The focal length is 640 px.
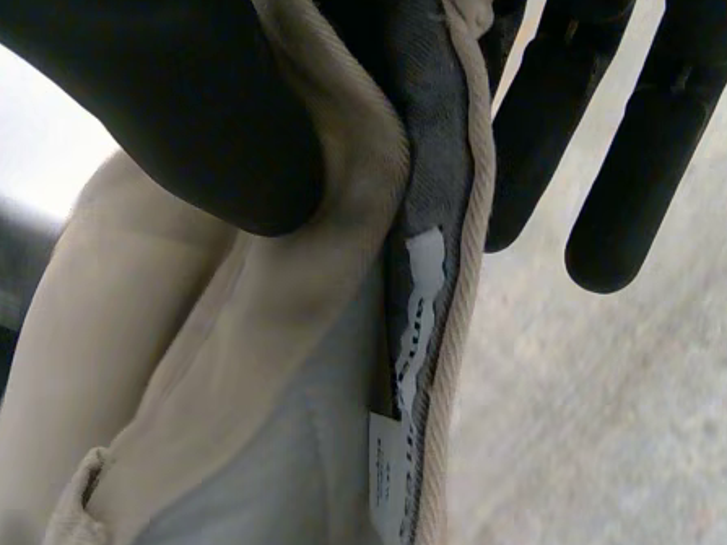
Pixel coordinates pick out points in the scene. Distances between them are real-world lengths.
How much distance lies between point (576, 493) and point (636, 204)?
577 millimetres

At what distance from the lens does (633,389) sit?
0.617 m

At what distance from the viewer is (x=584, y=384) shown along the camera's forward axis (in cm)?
64.6

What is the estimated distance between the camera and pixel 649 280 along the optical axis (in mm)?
631

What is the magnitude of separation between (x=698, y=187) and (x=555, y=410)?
0.885 feet

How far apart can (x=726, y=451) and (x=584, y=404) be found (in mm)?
135

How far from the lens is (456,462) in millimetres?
710

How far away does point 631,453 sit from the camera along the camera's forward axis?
1.988 feet

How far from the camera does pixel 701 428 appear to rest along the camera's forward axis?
1.887 feet

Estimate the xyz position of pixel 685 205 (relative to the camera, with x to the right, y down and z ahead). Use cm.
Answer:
(32.6, -6.7, 62.6)

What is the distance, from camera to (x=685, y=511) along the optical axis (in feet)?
1.863

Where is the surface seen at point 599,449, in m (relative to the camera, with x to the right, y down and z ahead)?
(0.235, 0.177, 0.624)

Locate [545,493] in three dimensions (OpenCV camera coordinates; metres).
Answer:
(0.187, 0.227, 0.646)

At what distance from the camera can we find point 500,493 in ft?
2.208

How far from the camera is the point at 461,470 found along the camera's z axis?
2.308ft
